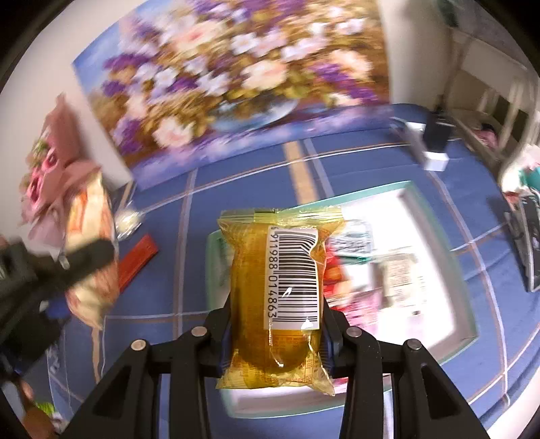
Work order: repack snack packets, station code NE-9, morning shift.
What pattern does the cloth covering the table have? Plaid with crossing stripes
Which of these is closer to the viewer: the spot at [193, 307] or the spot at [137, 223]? The spot at [193, 307]
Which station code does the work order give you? The station code is NE-9.
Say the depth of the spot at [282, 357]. Roughly 0.078 m
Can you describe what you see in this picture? A black gripper holds a shiny golden packet above a pale tray of small wrapped items on a blue cloth, with a floral picture behind.
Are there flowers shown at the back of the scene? Yes, there are
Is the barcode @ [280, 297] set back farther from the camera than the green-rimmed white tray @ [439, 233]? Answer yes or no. No
